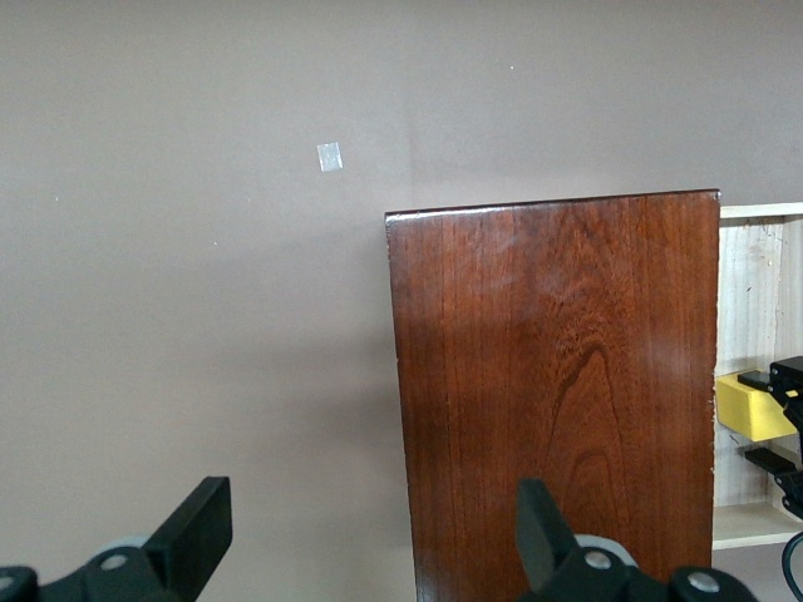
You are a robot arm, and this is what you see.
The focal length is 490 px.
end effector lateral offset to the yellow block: Right: 33 cm
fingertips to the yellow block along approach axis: 28 cm
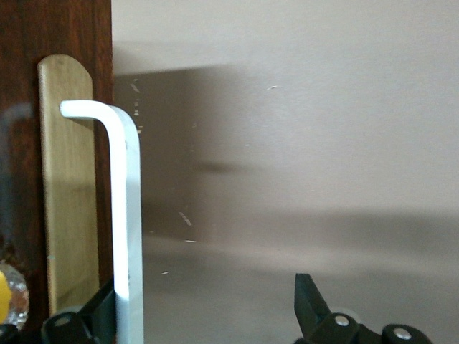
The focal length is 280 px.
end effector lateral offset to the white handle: Left: 3 cm
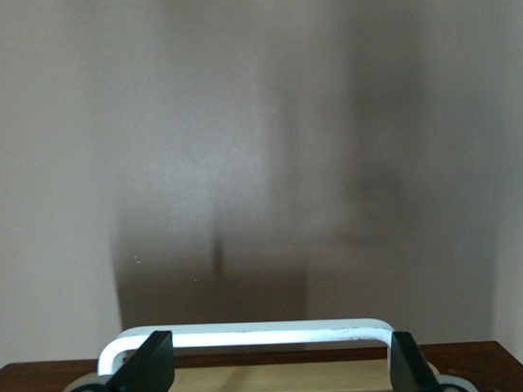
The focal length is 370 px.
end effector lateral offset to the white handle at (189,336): Left: 5 cm
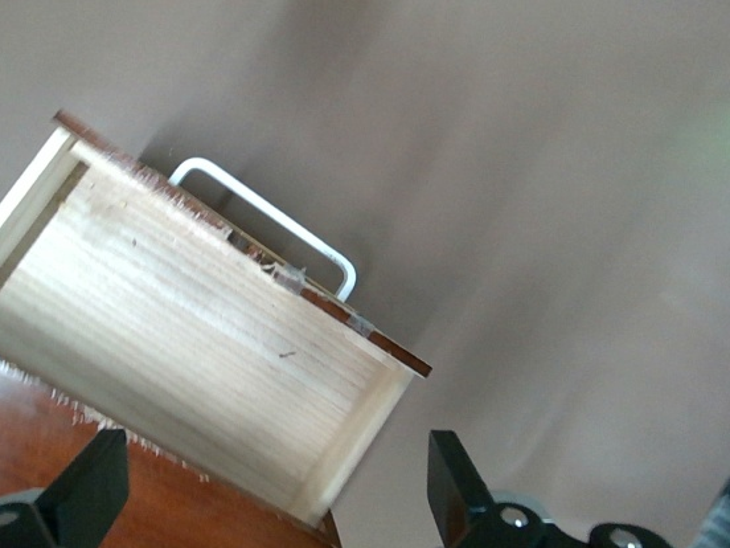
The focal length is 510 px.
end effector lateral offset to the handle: Left: 10 cm
